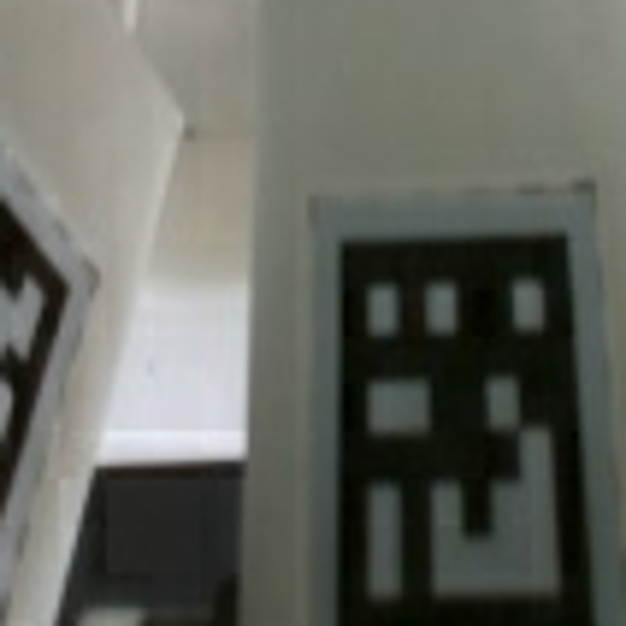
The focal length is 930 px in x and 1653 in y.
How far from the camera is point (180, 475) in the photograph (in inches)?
8.46

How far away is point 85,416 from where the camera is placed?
0.116m

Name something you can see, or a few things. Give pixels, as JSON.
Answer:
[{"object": "held leg", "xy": [469, 304]}]

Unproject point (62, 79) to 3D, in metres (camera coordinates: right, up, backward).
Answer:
(-0.031, 0.016, -0.117)

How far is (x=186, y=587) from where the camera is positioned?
0.234m

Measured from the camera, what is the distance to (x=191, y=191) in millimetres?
155

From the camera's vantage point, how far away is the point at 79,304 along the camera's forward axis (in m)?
0.117

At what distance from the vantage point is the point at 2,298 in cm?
10.9

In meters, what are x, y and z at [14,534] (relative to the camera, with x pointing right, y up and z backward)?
(-0.032, -0.013, -0.108)

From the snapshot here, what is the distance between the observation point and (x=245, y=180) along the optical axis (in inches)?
6.16

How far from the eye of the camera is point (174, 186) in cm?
15.6

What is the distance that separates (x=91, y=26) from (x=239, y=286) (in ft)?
0.116
